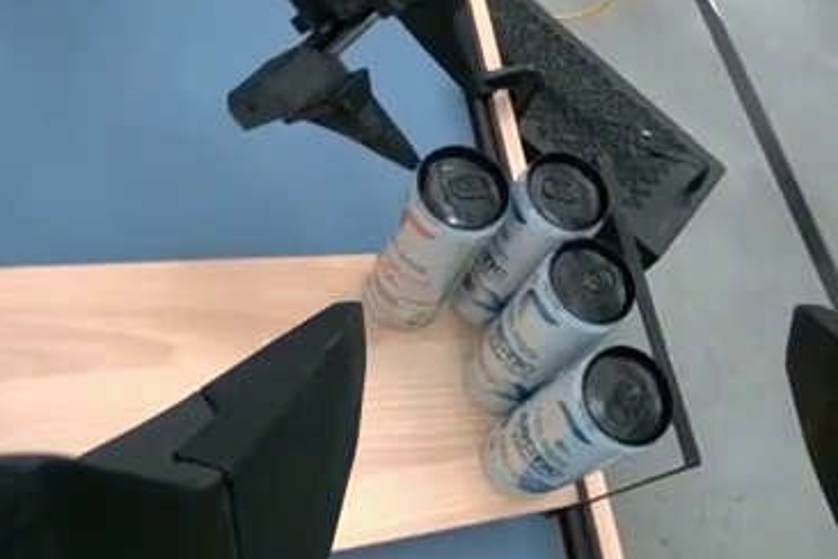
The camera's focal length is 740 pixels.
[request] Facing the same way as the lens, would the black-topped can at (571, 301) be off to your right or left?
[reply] right
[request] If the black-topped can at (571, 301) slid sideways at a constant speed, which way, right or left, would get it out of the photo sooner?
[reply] right
